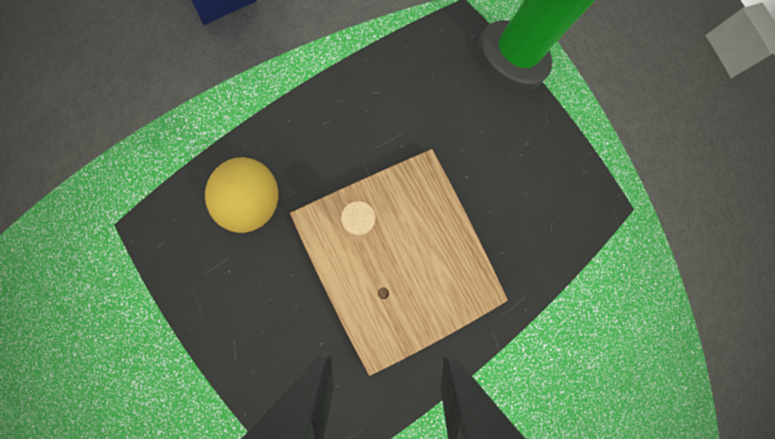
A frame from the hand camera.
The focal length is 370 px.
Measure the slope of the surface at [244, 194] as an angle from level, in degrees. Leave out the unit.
23

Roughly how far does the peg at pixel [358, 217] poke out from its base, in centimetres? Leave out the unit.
4.7

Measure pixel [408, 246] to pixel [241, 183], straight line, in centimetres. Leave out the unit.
15.0

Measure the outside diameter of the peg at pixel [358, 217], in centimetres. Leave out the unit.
2.5

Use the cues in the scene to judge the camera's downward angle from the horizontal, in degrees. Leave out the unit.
79

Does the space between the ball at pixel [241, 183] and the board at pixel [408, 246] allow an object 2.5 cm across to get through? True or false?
False.

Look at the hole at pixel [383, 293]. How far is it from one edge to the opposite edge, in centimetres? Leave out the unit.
1.0

